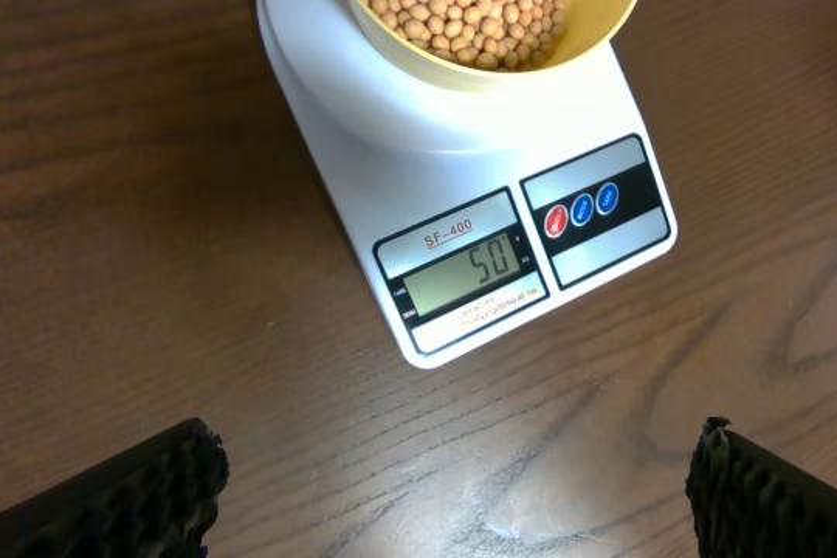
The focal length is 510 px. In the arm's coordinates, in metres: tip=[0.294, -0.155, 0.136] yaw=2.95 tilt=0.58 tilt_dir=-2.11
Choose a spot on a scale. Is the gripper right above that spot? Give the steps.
Scale: pixel (459, 202)
Where the gripper would land: (392, 378)
Gap right in the picture ≈ 0.025 m
Gap up in the picture ≈ 0.079 m
Picture right, in the arm's axes = (cos(yaw), sin(yaw)) = (cos(2.95), sin(2.95)) = (-0.982, 0.190)
Picture up, in the arm's axes = (-sin(yaw), cos(yaw)) = (-0.190, -0.982)
Move = gap right × picture right + gap up × picture up = 0.025 × (-0.982, 0.190) + 0.079 × (-0.190, -0.982) = (-0.040, -0.073) m
Target = tip + move = (0.294, -0.155) + (-0.040, -0.073) = (0.254, -0.228) m
Distance to move = √((-0.040)² + (-0.073)²) = 0.083 m
Lined up (within 0.02 m)? 0.083 ≥ 0.02, so no
